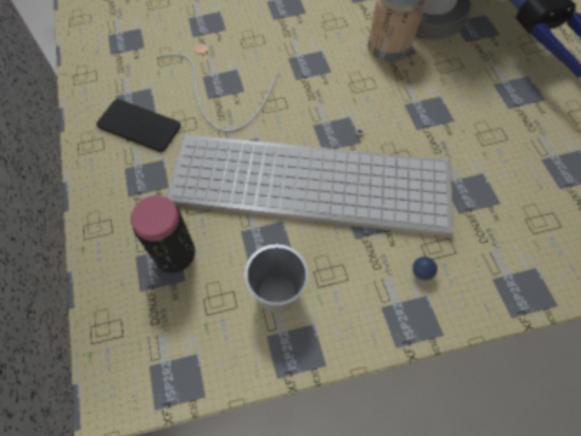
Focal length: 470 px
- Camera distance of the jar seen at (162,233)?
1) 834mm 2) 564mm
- 2
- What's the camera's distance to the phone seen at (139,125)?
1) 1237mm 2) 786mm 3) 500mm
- 2
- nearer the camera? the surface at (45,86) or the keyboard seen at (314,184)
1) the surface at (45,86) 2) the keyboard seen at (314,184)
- 2
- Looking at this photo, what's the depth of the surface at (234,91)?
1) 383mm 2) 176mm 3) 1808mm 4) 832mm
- 4
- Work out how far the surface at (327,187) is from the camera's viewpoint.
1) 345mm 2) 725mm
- 2
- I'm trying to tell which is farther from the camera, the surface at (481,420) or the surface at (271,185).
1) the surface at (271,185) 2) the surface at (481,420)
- 2
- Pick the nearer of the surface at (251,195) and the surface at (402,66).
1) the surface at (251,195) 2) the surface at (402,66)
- 1
